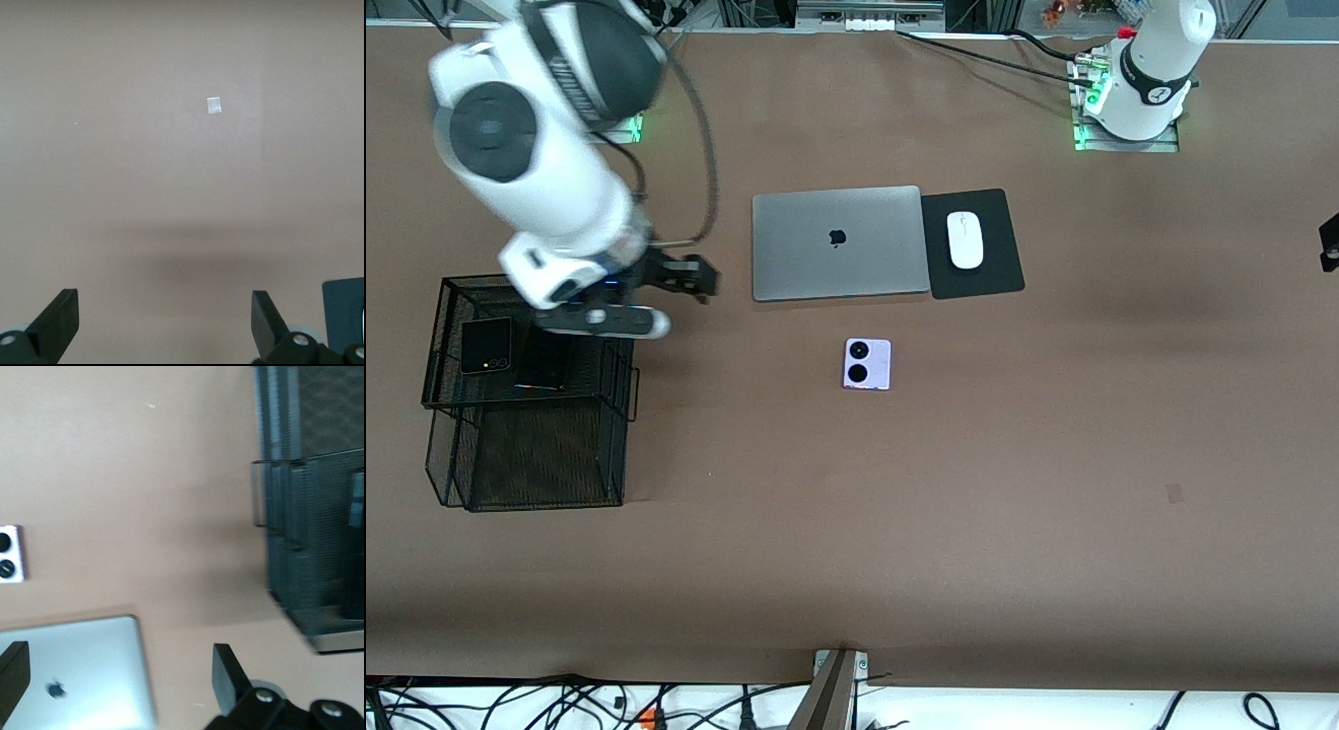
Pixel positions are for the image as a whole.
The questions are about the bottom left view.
* **L/R offset from the fingertips to the laptop @ (118, 673):** Left by 2.8 cm.
* **the laptop @ (118, 673) camera distance:** 49.9 cm.
* **Wrist-cam up/down from the gripper axis toward the laptop @ (118, 673):** Down.
